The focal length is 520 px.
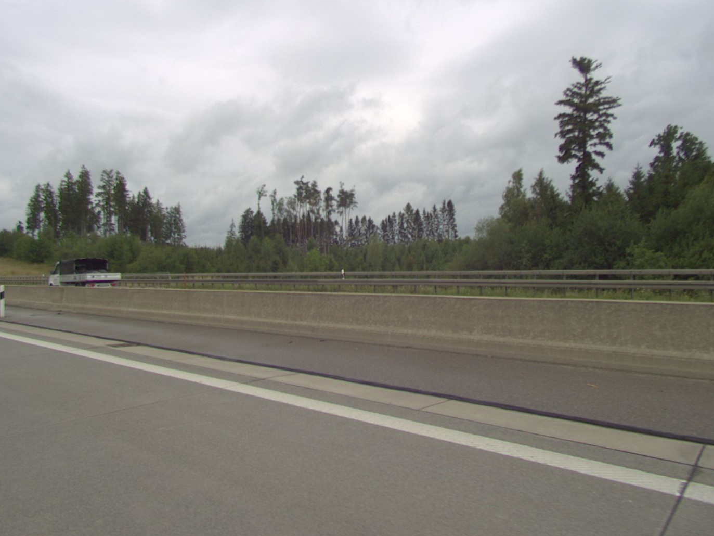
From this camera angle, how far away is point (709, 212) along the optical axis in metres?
37.0

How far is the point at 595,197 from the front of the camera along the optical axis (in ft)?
187

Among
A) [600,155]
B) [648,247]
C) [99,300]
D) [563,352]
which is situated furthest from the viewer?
[600,155]

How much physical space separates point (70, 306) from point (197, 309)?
26.1 feet

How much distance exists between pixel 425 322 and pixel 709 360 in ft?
13.2

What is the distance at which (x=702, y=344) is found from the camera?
21.1 ft

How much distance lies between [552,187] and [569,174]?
10.0m

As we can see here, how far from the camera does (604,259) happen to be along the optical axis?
4185cm

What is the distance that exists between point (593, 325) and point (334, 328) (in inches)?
185

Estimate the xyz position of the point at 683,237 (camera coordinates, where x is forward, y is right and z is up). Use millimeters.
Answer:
(38903, 24121, 2197)

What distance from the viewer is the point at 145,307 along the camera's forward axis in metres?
15.0

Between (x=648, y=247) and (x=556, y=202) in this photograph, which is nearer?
(x=648, y=247)

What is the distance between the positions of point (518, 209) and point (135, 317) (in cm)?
4610

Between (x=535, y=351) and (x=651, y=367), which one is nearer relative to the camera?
(x=651, y=367)

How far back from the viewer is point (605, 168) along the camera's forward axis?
58786mm

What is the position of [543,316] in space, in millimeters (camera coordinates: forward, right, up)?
(7618, 2702, -679)

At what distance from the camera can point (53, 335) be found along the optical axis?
1246 cm

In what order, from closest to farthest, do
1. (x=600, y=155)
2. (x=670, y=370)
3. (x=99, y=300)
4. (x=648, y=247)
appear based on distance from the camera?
1. (x=670, y=370)
2. (x=99, y=300)
3. (x=648, y=247)
4. (x=600, y=155)

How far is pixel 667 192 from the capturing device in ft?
150

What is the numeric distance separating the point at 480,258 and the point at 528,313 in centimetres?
4270

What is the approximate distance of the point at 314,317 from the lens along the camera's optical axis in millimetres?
10577

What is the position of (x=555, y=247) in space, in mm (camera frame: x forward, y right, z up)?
(45674, 17346, 1732)

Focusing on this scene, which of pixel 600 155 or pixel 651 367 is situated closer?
pixel 651 367
